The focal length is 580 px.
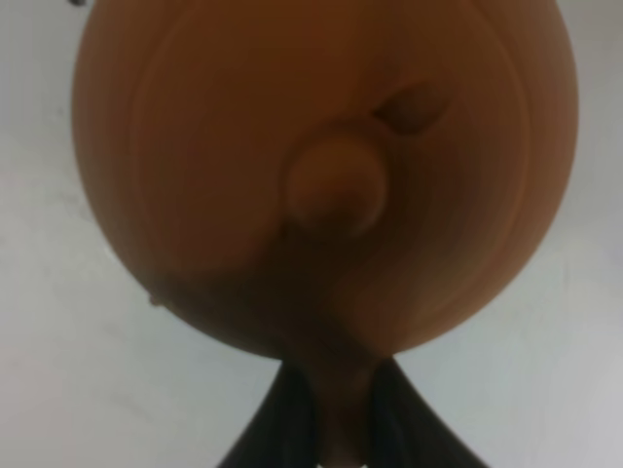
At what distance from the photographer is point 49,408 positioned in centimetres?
19.0

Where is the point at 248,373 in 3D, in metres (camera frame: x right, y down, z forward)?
(-0.019, 0.043, 0.187)

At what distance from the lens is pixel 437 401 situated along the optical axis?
0.195m

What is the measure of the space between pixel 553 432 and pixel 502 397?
2.5 centimetres

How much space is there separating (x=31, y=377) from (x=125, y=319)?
0.120 feet

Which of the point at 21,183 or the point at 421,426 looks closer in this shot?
the point at 421,426

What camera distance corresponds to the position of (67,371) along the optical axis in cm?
18.6

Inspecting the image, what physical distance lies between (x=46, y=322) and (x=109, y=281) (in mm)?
24

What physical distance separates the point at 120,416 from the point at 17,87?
0.105 meters

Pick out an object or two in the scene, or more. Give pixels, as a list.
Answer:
- brown teapot (321, 176)

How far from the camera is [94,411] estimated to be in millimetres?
191

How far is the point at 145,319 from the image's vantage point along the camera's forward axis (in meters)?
0.181

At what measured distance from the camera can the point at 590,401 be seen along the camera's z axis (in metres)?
0.200

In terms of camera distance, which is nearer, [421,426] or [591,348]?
[421,426]

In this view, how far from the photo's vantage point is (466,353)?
0.622ft

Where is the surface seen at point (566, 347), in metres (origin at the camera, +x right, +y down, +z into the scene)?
(0.083, 0.036, 0.192)

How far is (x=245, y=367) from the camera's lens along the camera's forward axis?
18.6 cm

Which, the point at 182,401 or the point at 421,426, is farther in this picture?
the point at 182,401
